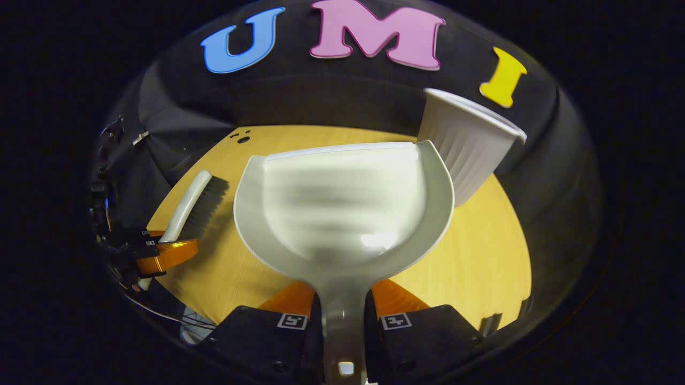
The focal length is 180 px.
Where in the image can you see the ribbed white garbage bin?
(468, 155)

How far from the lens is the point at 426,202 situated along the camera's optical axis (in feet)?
0.486

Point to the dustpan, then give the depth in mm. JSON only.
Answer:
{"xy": [342, 208], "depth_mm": 164}

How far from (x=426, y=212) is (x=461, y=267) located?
0.227 metres

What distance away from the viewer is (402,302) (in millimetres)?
80

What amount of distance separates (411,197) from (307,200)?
0.337 ft

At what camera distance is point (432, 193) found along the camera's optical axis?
143mm

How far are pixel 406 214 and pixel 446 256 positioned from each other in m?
0.205

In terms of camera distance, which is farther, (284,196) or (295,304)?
(284,196)

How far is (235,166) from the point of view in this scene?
42.1 centimetres

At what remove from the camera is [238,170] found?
0.411 m

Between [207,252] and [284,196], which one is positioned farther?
[207,252]

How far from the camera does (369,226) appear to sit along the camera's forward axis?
154 mm

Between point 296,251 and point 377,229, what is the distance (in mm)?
79

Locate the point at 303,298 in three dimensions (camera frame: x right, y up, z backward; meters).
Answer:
(-0.026, -0.074, -0.090)

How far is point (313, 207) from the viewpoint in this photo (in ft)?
0.549

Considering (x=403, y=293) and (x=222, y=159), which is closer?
(x=403, y=293)

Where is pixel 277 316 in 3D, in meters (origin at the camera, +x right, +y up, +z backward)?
(-0.033, -0.068, -0.061)

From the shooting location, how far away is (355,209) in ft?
0.531
